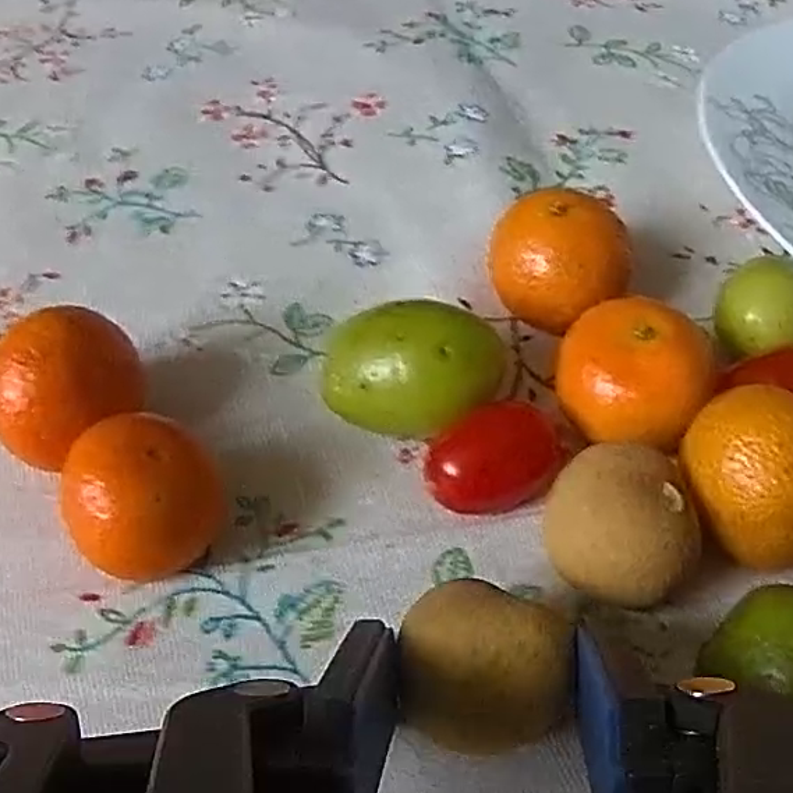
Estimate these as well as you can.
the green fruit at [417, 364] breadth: 34 mm
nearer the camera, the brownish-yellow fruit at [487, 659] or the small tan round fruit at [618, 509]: the brownish-yellow fruit
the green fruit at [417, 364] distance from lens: 197 mm
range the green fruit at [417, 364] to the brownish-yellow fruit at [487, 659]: 70 mm
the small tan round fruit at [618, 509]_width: 27 mm
